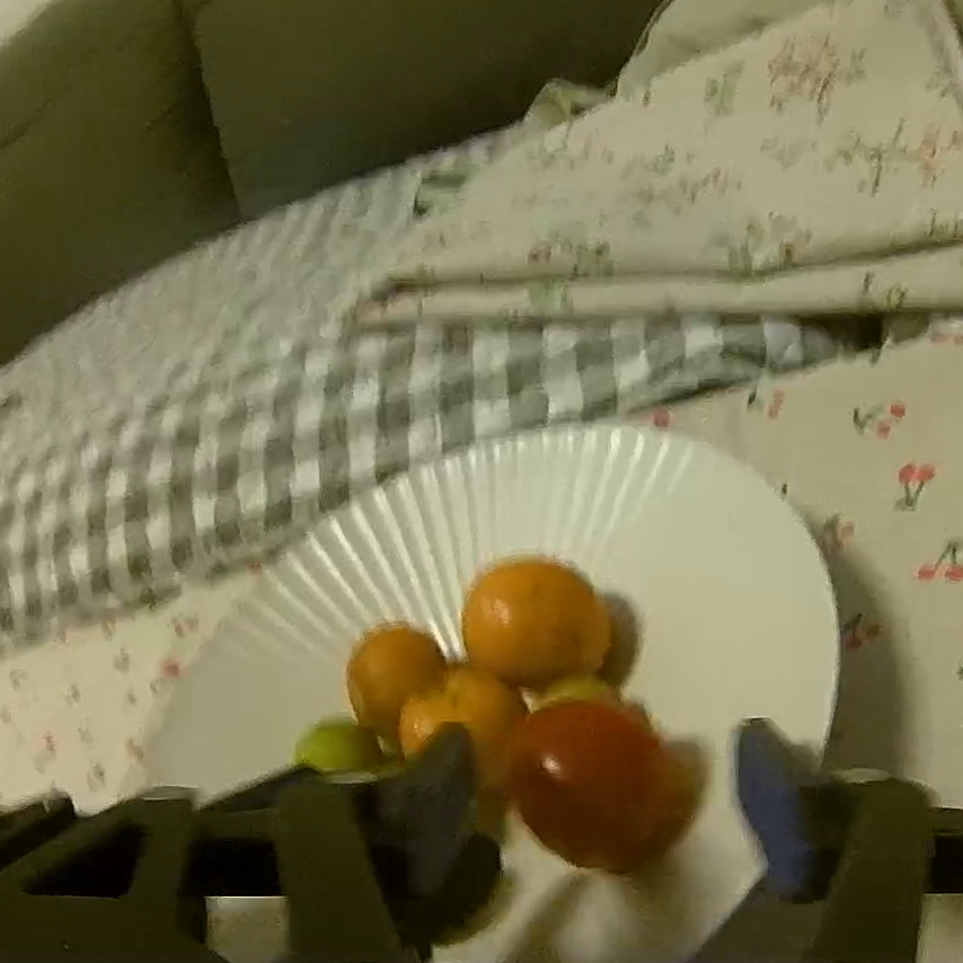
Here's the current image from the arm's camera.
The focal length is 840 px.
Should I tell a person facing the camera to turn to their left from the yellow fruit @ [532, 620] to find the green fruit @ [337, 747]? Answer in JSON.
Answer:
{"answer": "no"}
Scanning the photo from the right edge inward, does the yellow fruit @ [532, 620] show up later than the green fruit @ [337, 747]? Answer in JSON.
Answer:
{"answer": "no"}
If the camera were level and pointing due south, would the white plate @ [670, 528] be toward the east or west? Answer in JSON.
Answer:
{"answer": "west"}
